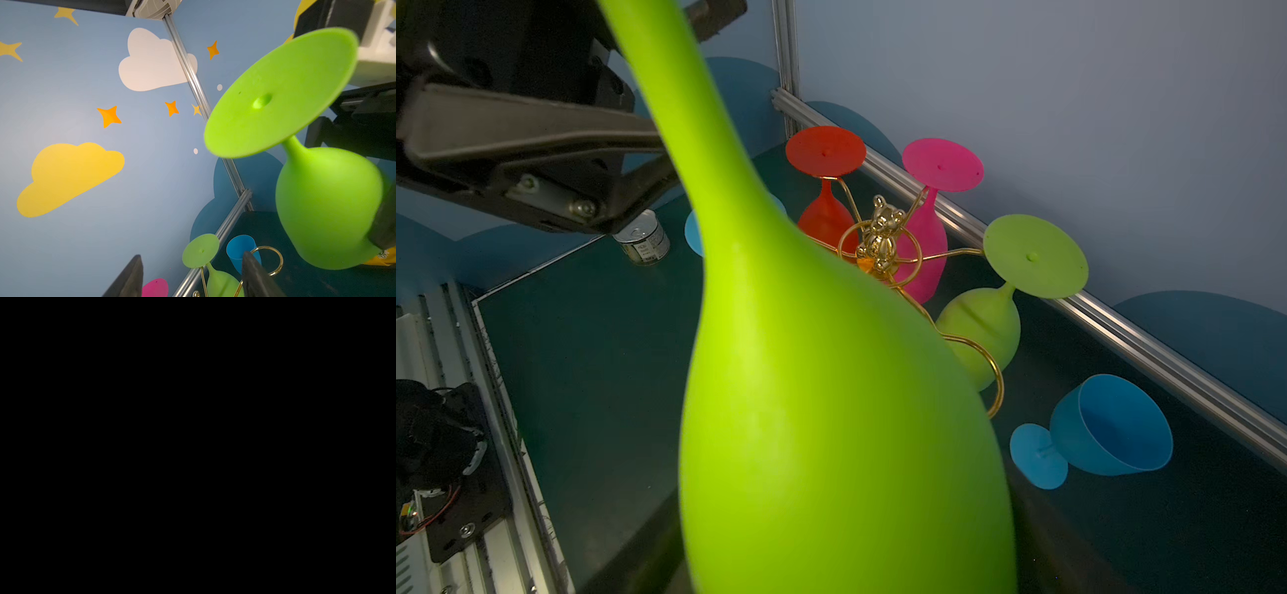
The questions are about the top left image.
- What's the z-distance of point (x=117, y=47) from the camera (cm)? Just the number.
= 56.7
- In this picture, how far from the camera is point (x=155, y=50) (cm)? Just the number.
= 68.5
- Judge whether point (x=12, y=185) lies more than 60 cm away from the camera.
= no
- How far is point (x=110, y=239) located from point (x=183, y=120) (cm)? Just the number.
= 47.6
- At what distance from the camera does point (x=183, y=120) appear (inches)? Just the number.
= 28.1
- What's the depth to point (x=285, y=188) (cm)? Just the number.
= 13.3
